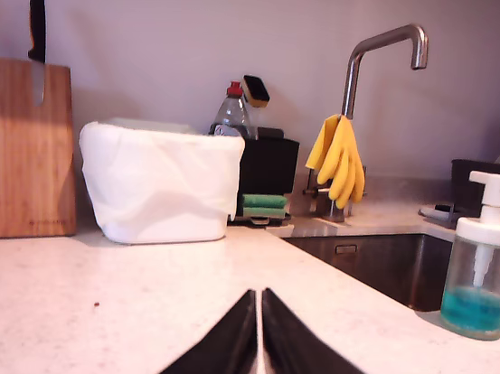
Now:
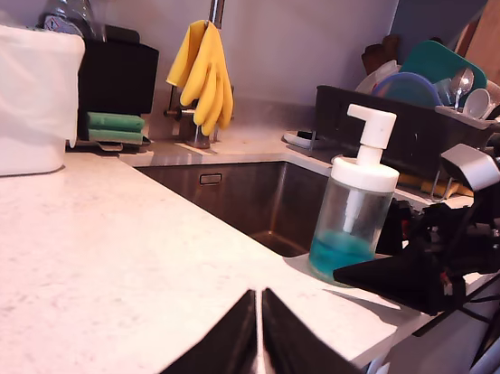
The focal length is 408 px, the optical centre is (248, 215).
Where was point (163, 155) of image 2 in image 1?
[302, 228]
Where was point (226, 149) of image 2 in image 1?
[360, 222]
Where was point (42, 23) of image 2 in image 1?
[213, 130]
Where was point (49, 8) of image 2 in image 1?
[218, 119]
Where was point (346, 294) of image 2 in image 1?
[481, 346]
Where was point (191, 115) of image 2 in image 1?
[326, 192]
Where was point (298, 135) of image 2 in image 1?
[436, 208]
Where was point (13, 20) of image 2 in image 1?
[194, 130]
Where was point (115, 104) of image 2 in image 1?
[264, 187]
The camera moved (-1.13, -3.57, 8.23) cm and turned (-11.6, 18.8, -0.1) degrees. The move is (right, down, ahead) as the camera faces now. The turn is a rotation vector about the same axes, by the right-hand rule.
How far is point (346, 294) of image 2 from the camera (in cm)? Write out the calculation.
Match in image 1: (481, 346)
Lens distortion: small
With the camera's turn undone = (481, 346) rotated by (11.6, -18.8, 0.1) degrees = (321, 249)
Parallax in y = 249 - 294 = -45 px
Pixels from centre = 249 - 215 = 34 px
Depth = (focal length * move down - pixels from centre * move ahead) / parallax = (408 * (-3.57) - 34 * 8.23) / (-45) = (-1456.56 - 279.82) / (-45) = -1736.38 / (-45) = 38.6 cm
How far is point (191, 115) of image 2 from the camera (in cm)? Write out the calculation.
Match in image 1: (326, 192)
Lens distortion: small
With the camera's turn undone = (326, 192) rotated by (11.6, -18.8, 0.1) degrees = (191, 107)
Parallax in y = 107 - 115 = -8 px, too small to triangulate
Depth by eye ~ 88.8 cm
